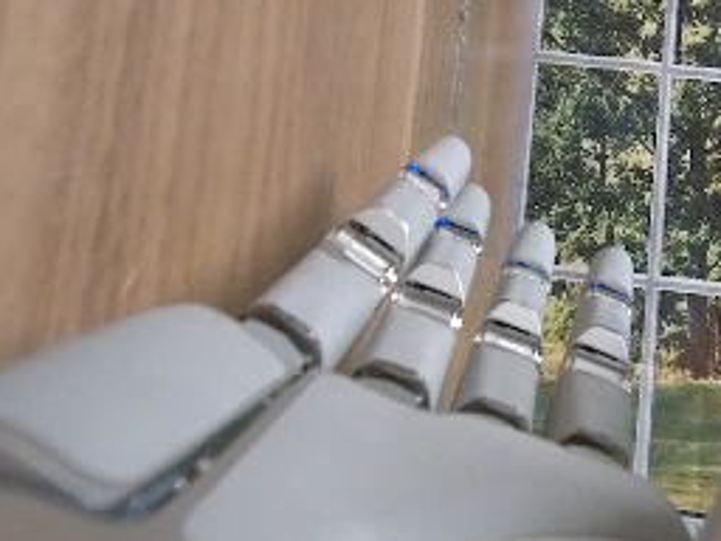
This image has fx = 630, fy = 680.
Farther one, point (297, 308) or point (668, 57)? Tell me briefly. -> That's point (668, 57).
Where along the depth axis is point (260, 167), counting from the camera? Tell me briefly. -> Point (260, 167) sits about 16.6 centimetres away.
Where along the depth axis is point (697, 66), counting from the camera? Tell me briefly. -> It's roughly 54.9 centimetres from the lens.
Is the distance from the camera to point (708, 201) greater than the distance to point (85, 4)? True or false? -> True
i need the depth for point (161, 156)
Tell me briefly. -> The camera is 13.4 centimetres from point (161, 156).
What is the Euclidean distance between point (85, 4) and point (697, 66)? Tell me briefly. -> It comes to 58.6 centimetres.
